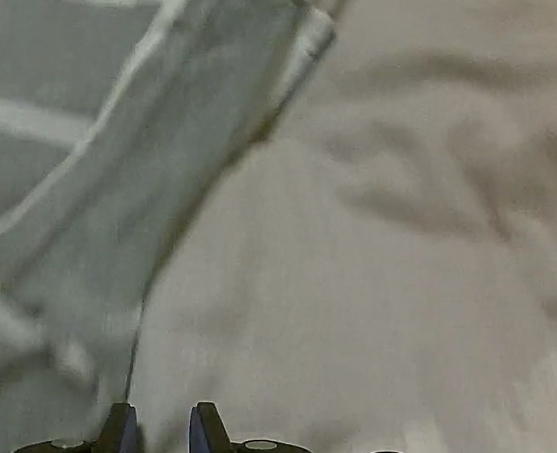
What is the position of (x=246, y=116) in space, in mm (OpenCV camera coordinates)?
(-11, -41, 212)

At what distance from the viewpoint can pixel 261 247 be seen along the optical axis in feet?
0.61

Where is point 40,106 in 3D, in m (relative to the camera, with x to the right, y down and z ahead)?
(-0.095, -0.051, 0.218)

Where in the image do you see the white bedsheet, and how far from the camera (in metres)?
[472,86], 0.200 metres

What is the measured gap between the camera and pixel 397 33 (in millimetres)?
223

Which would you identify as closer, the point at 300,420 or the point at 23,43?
the point at 300,420

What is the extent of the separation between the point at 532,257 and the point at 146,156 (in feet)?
0.45

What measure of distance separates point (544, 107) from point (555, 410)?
0.333ft

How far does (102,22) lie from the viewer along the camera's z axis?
241 millimetres

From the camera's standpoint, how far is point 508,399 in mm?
154

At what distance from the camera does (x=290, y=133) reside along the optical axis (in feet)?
0.69

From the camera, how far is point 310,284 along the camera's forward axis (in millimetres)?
180

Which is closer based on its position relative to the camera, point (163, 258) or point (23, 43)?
point (163, 258)

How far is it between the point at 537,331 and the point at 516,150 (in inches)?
2.37

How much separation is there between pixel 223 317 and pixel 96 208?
6.0 centimetres

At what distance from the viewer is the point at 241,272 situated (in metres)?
0.18

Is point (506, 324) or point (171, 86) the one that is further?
point (171, 86)

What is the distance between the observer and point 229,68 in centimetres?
22.3
